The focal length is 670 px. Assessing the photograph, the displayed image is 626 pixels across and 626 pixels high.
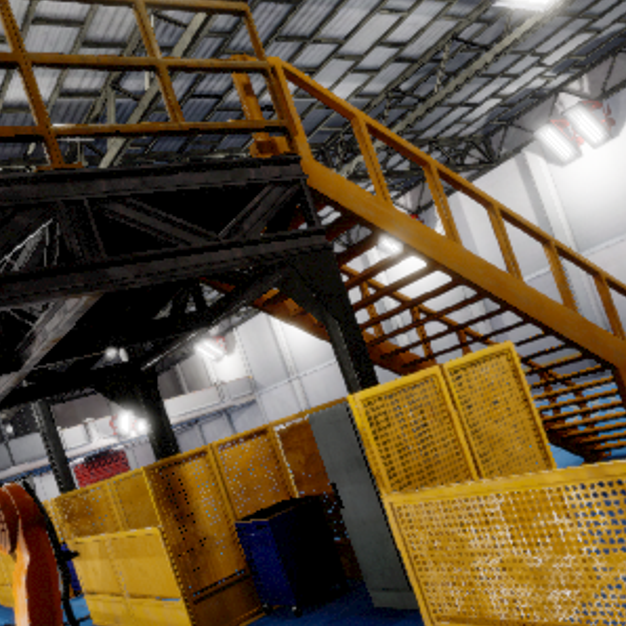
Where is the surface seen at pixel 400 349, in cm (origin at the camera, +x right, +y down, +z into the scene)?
(104, 50, 844)

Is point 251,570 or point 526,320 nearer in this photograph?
point 526,320

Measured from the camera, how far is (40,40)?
1109 centimetres

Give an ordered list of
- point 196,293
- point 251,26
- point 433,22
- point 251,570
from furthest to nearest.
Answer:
point 433,22 > point 251,570 > point 196,293 > point 251,26

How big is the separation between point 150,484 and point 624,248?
18.4m

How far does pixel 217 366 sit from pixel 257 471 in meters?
32.5

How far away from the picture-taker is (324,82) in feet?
53.7

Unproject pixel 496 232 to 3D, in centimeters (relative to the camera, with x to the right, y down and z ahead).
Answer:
(187, -78, 738)

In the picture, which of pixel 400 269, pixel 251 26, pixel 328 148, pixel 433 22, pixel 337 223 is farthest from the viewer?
pixel 400 269

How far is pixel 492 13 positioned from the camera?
16346 mm

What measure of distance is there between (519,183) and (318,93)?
19.1 meters

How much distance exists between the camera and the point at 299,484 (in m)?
8.85

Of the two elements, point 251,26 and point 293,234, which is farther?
point 251,26

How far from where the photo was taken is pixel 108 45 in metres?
11.8

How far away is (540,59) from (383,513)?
16.8m

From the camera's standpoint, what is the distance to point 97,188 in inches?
176

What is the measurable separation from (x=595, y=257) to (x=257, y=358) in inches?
765

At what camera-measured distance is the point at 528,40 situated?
18540 millimetres

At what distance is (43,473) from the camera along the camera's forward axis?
39966 millimetres

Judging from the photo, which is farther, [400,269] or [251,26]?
[400,269]

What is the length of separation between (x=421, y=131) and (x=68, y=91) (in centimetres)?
1214

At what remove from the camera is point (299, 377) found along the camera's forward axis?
3470 cm

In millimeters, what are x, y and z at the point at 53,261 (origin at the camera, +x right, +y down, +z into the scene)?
(-1846, -342, 4698)
